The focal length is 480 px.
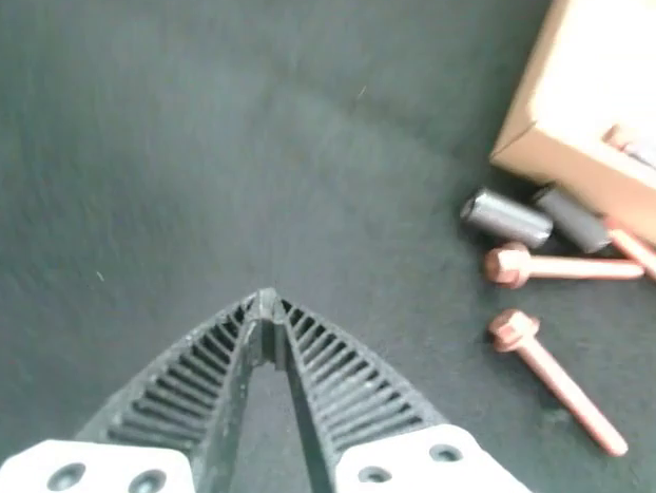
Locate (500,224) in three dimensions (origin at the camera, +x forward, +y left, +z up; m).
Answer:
(0.196, -0.071, 0.009)

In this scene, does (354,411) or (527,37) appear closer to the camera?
(354,411)

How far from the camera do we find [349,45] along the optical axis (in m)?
0.225

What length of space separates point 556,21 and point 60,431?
27.4cm

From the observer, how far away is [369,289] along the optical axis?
0.637 feet

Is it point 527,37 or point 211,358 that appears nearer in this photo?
point 211,358

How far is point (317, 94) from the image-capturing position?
0.712ft

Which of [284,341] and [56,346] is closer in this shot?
[284,341]

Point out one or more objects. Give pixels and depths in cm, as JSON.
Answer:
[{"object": "bolts", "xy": [558, 378], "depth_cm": 18.4}]

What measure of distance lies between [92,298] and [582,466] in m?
0.198

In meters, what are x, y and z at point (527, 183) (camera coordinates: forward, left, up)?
(0.215, -0.090, 0.028)

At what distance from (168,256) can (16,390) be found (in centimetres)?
7.1

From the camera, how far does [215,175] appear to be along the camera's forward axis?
0.202 meters

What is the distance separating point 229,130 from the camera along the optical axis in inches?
8.21

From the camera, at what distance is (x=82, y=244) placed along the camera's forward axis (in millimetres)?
189

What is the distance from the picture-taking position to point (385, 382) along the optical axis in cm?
9.6

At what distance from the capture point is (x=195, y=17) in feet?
0.729

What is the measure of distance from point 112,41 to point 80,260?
4.00 inches
